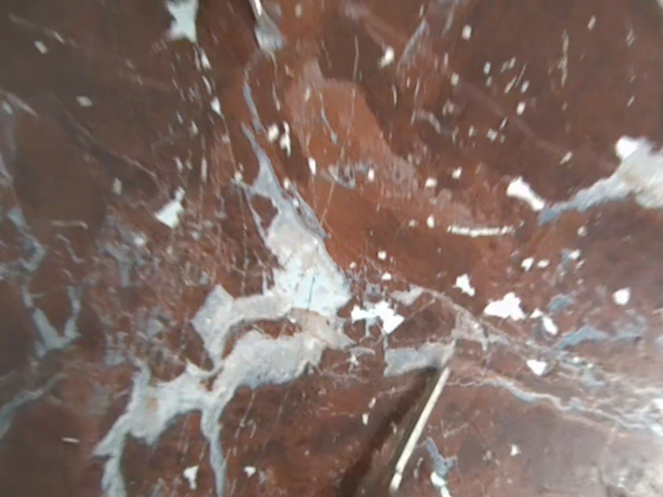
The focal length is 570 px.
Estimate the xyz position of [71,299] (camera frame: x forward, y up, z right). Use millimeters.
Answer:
(148, -13, -64)

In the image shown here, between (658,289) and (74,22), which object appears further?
(74,22)

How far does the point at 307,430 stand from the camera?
0.443ft

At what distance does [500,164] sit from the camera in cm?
14.8

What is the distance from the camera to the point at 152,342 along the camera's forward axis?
14.4cm

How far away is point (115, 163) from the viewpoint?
15.6cm

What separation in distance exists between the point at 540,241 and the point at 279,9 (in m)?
0.09

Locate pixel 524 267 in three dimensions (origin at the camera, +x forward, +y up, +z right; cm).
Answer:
(14.1, -0.5, 4.9)

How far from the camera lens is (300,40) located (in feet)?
0.53

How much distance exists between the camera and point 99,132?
0.16m

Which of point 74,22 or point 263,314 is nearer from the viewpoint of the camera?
point 263,314

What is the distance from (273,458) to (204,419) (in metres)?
0.02

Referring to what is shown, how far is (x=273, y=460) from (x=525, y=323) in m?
0.07

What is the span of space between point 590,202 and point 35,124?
145 mm

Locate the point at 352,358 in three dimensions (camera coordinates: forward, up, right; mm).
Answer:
(139, -26, 6)

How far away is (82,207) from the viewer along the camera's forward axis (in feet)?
0.50

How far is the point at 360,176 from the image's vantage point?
0.15 m

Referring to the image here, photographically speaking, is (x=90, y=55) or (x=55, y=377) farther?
(x=90, y=55)

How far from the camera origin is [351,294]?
0.467 feet

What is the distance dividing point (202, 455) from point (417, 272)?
67 mm

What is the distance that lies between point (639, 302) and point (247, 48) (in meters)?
0.12
